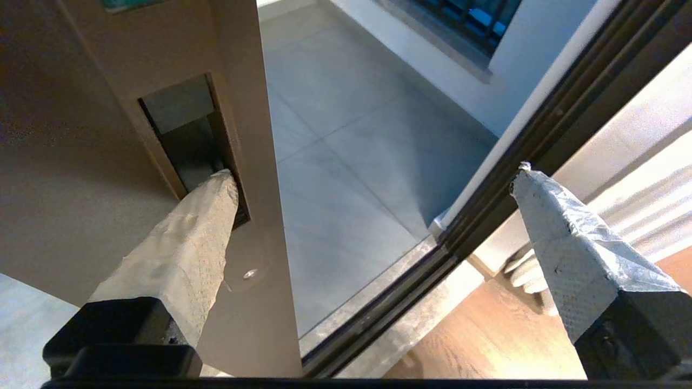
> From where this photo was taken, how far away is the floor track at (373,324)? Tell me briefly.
About 3.6 feet from the camera.
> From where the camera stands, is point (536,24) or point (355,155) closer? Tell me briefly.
I'd say point (536,24).
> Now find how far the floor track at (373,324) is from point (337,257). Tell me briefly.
That's roughly 0.8 feet.
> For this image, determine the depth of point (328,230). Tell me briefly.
The camera is 4.2 feet from point (328,230).
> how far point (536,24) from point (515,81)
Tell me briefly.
Estimated: 0.7 feet.
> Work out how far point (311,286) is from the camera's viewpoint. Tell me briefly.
3.8 feet, roughly.
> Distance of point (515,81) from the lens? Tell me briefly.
Close to 4.3 feet.
